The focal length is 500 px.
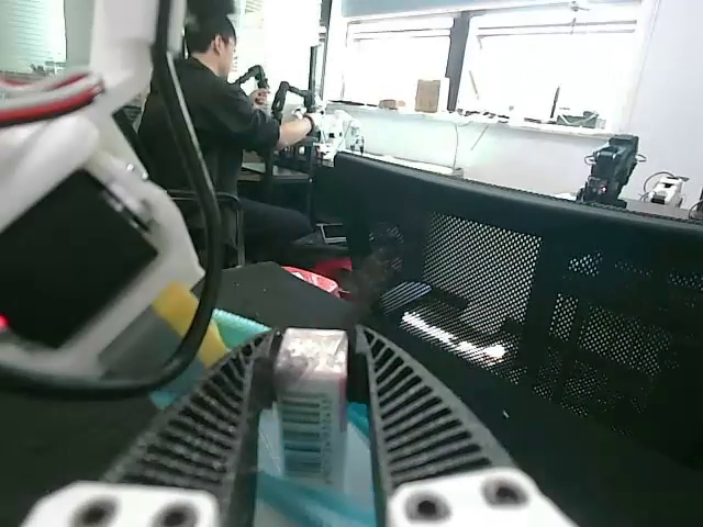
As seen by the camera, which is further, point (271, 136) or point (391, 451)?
point (271, 136)

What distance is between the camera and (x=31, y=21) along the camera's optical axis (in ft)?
8.695

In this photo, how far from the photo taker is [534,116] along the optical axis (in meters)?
1.892

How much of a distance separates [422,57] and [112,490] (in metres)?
2.416

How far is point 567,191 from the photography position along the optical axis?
5.940 ft

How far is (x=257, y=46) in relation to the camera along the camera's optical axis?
2.644 meters

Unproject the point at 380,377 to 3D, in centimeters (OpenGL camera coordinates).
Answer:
(0.7, -2.5, -10.3)

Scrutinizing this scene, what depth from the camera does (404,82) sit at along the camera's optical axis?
2356 mm

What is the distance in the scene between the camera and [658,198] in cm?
121.9

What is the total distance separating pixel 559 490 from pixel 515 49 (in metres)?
1.928

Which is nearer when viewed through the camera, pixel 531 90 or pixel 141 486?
pixel 141 486

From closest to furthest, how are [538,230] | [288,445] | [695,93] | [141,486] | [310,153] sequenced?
[141,486] < [288,445] < [538,230] < [695,93] < [310,153]

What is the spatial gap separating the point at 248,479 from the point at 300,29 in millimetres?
2859

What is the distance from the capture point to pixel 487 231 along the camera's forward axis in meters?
0.486

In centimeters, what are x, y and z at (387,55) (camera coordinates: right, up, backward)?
(20.1, 97.1, -242.3)

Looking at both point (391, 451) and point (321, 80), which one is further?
point (321, 80)

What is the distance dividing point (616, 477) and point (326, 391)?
13.17 inches

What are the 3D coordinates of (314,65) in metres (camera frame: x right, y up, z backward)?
(-0.156, 0.962, -2.525)

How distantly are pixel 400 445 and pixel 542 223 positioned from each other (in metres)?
0.398

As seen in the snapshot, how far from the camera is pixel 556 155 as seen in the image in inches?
72.21

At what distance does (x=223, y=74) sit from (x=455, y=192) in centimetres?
160.5

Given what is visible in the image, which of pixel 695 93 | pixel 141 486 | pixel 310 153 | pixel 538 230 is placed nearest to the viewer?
pixel 141 486

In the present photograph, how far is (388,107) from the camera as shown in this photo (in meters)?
2.402
